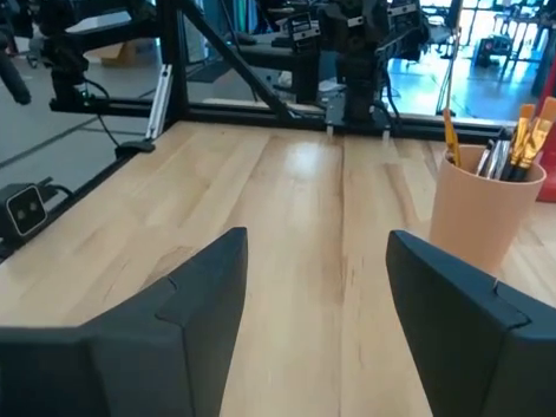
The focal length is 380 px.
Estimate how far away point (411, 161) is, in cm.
63.8
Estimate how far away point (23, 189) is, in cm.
39.8
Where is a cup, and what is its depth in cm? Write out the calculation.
Position in the image: (481, 206)
Endpoints: (437, 180), (521, 222)
Span in pixels = √((521 − 437)² + (222 − 180)²) = 94 px
True span ≈ 7.3 cm
Depth = focal length × true span / span in pixels = 380 × 7.3 / 94 = 29.5 cm
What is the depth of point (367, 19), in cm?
52.5
